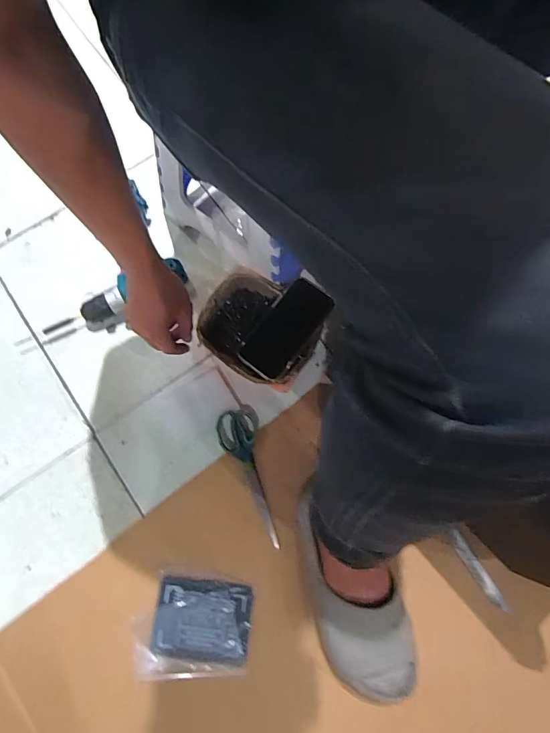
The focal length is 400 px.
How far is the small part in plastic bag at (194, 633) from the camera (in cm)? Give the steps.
Endpoints: (135, 628), (251, 628)
Physical span ≈ 16.9 cm
Span in pixels = 251 - 135 = 116 px
Depth = focal length · physical span / span in pixels = 400 · 16.9 / 116 = 58.3 cm
